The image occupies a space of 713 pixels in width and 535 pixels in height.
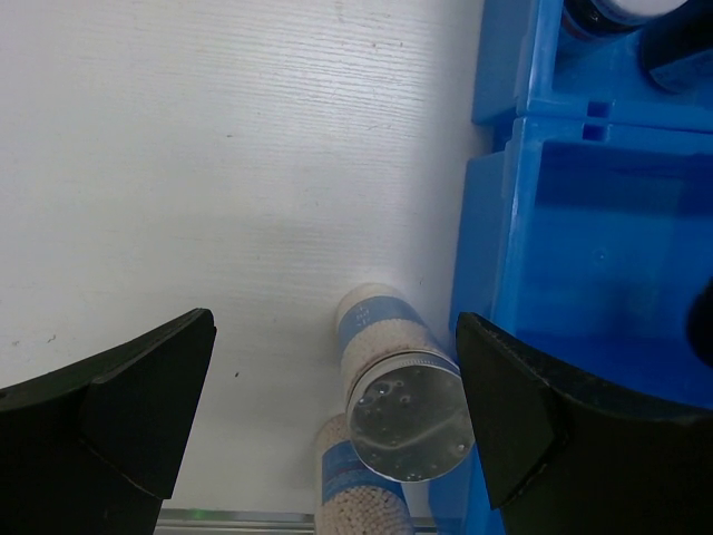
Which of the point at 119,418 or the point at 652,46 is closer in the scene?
the point at 119,418

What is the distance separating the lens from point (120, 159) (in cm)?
29.9

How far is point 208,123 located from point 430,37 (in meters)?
0.162

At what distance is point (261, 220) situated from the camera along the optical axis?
313mm

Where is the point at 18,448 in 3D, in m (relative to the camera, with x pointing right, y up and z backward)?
(-0.049, -0.026, -0.064)

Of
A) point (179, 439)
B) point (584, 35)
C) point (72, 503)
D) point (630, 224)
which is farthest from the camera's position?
point (630, 224)

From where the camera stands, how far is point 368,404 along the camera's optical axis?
0.183m

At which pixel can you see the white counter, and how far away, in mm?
[167, 167], 302 mm

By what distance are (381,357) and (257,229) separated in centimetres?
15.8

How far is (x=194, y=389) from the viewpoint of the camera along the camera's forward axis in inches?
5.26

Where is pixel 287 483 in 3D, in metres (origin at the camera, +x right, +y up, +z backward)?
(-0.049, -0.172, -0.353)

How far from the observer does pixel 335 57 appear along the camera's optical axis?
295 millimetres

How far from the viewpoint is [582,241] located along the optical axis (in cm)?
32.8

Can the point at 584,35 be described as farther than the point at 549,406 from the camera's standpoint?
Yes

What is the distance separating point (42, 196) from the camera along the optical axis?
0.984 ft

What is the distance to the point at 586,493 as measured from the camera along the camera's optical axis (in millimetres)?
67

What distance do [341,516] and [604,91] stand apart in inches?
13.00
